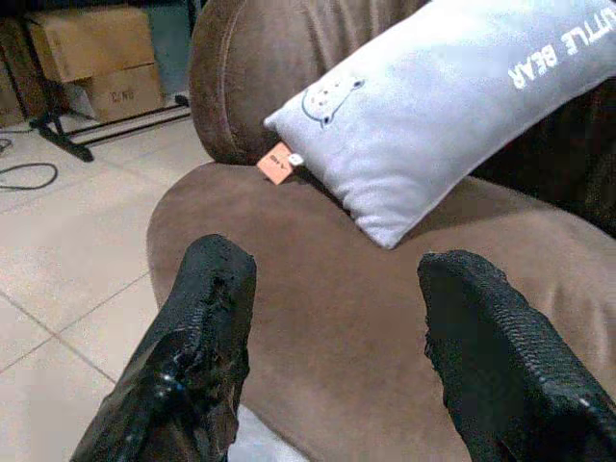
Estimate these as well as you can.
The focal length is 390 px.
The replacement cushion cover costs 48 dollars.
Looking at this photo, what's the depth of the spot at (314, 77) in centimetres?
63.6 cm
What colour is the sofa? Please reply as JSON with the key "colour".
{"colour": "brown"}
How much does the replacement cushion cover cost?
It costs 48 dollars.
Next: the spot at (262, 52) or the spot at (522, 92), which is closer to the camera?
The spot at (522, 92)
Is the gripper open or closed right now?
The gripper is open.
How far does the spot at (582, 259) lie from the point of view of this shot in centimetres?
45.8 cm
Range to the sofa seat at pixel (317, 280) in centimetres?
39.3 cm
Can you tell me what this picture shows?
A robot gripper's two dark fingers are in front of a brown sofa with a light grey pillow on it, with a tiled floor and cardboard boxes in the background.
